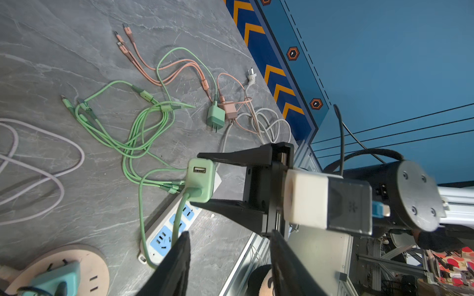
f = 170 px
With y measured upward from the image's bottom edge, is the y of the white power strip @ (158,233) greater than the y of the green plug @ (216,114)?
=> no
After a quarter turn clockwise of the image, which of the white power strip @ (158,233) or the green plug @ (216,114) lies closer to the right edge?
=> the green plug
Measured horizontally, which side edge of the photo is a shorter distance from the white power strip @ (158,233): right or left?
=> left
